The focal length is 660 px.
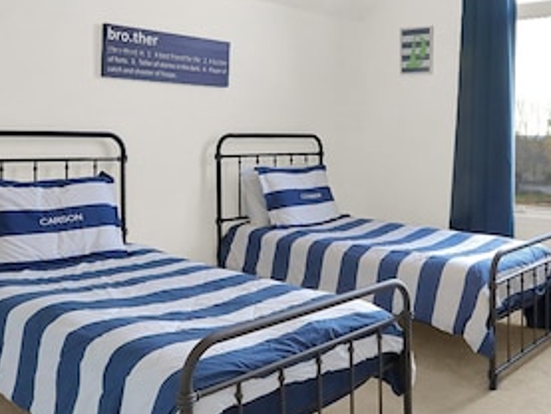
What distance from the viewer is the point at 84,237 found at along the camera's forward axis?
11.5ft

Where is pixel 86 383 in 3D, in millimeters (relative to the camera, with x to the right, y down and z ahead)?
(-580, 543, 2262)

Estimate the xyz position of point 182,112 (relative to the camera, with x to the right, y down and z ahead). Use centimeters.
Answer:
(-60, -63, 442)

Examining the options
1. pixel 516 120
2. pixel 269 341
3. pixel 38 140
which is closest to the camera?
pixel 269 341

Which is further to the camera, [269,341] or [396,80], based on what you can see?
[396,80]

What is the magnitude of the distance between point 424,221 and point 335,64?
1.49 m

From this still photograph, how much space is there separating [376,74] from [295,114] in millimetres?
808

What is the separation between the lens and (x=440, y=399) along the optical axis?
3.07 metres

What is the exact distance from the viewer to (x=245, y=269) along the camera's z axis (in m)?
4.30

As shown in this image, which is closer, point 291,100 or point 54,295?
point 54,295

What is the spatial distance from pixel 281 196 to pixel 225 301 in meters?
1.73

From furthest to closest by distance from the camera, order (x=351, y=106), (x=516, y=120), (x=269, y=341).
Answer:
(x=351, y=106), (x=516, y=120), (x=269, y=341)

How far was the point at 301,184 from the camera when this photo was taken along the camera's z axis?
4585 mm

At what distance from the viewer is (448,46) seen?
4812 mm

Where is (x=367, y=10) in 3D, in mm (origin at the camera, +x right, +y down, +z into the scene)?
(772, -1656, 5369)

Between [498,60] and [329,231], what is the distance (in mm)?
1700

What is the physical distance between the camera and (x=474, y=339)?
3149 millimetres

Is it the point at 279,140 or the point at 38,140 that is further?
the point at 279,140

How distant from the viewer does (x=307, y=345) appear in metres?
2.31

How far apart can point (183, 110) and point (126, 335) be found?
2394 millimetres

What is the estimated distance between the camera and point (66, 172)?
396 centimetres

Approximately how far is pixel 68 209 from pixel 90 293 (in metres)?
0.80

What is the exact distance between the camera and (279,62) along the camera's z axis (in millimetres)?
4975
